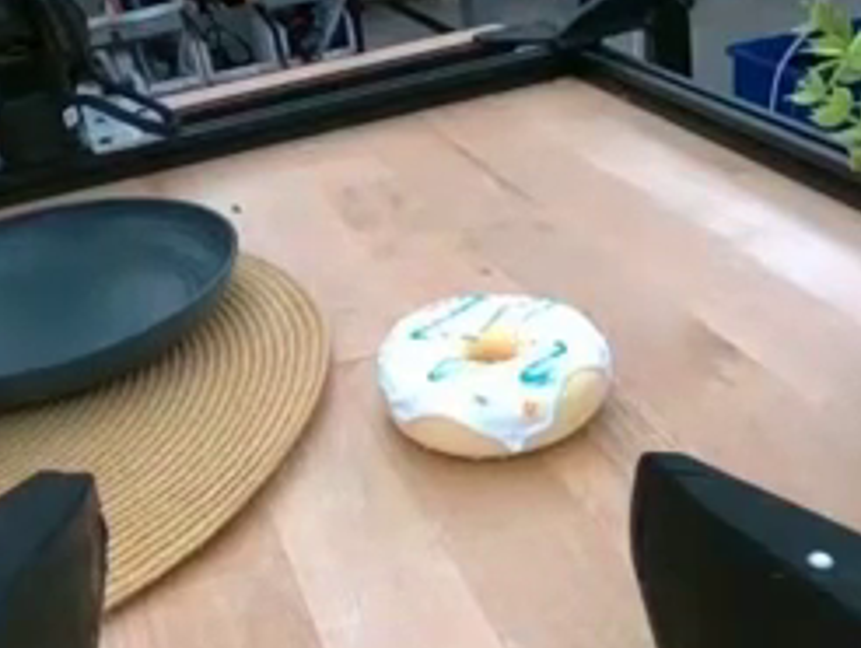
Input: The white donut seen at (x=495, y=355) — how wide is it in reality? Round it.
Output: 3 inches
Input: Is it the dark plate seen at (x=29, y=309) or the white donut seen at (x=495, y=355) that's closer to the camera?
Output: The white donut
